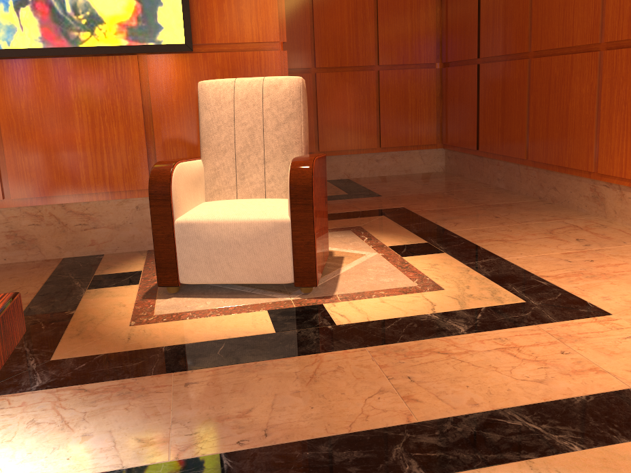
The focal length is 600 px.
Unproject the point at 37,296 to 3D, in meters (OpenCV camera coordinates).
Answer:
(-1.30, 0.28, 2.83)

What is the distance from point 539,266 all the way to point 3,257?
9.52ft

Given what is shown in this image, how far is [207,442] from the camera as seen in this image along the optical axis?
1.60 m

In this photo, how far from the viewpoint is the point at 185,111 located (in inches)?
134

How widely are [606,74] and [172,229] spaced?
2.76m

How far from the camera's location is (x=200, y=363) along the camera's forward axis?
2.06m

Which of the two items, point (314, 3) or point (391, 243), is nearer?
point (391, 243)

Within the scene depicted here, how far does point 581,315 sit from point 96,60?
2.72m

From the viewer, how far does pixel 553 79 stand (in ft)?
13.6

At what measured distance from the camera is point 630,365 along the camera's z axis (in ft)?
6.26

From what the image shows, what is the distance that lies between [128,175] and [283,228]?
50.2 inches

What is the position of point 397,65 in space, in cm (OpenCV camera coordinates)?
(80, -168, 584)

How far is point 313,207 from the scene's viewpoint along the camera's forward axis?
2575 millimetres

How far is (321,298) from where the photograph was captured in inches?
104

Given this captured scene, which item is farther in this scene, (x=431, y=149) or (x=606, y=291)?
(x=431, y=149)

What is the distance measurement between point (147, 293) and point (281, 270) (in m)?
0.65

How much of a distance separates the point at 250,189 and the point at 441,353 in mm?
1350

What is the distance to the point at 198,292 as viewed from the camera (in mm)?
2785

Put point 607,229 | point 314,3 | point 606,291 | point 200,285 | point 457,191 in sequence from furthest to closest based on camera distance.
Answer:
point 314,3 → point 457,191 → point 607,229 → point 200,285 → point 606,291

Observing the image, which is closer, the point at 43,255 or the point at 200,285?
the point at 200,285

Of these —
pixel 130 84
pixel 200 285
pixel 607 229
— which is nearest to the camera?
pixel 200 285

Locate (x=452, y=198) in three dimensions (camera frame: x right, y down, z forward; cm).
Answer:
(108, -30, 474)

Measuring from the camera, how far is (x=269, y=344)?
2.18m
